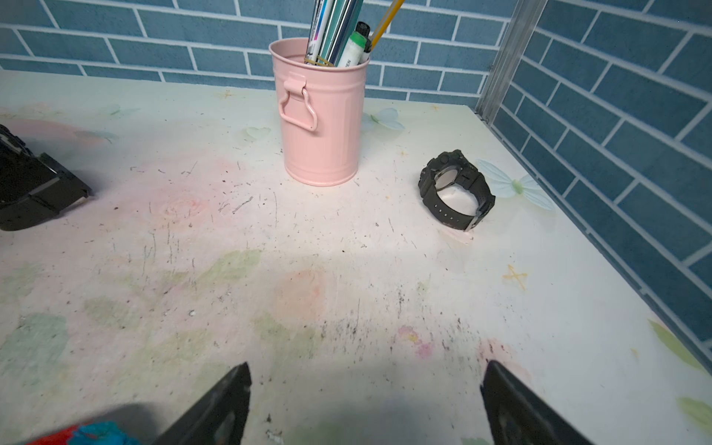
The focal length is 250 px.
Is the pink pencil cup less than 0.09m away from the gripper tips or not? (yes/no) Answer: No
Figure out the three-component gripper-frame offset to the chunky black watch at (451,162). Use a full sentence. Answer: Expressed in the hand's own frame, the displacement to the chunky black watch at (451,162) is 0.099m to the right, 0.026m up and 0.219m forward.
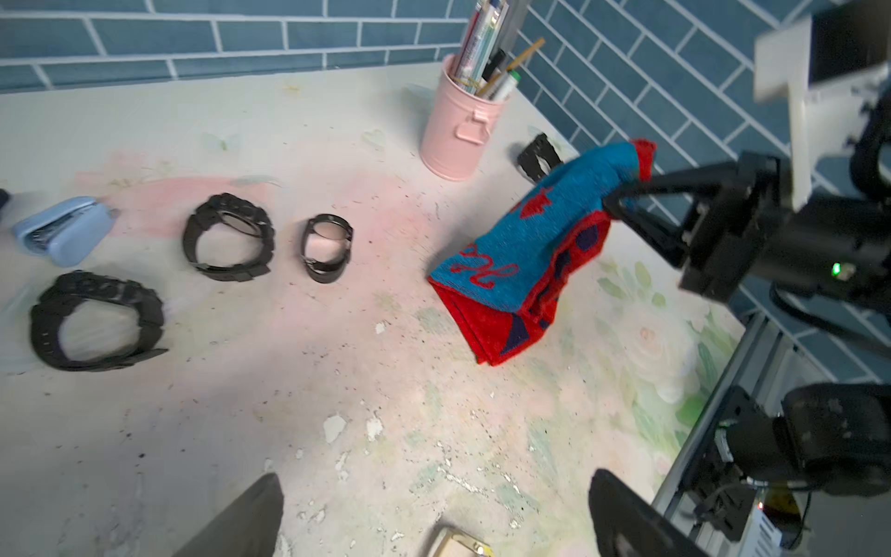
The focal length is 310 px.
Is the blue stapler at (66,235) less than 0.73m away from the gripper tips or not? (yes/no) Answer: Yes
